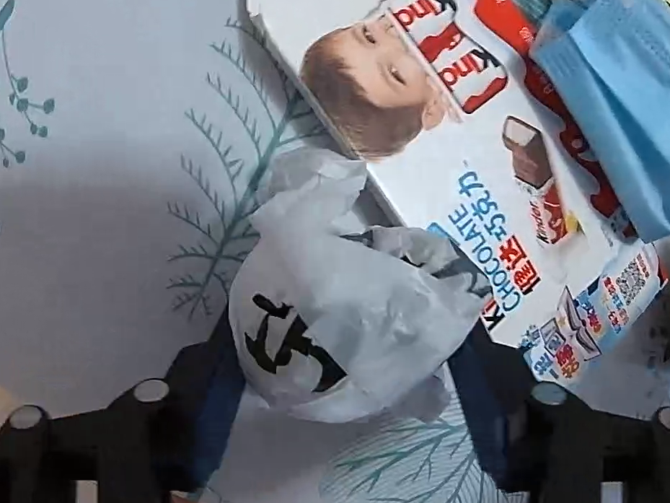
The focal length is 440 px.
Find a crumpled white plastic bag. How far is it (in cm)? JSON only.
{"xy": [339, 321], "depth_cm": 8.2}
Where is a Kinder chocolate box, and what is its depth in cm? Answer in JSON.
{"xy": [440, 141], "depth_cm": 12.7}
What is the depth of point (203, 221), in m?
0.128
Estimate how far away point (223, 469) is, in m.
0.125
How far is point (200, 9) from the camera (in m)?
0.131
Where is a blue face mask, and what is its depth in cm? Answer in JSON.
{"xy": [642, 112], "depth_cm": 11.6}
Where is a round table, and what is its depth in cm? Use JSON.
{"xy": [21, 68], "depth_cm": 11.9}
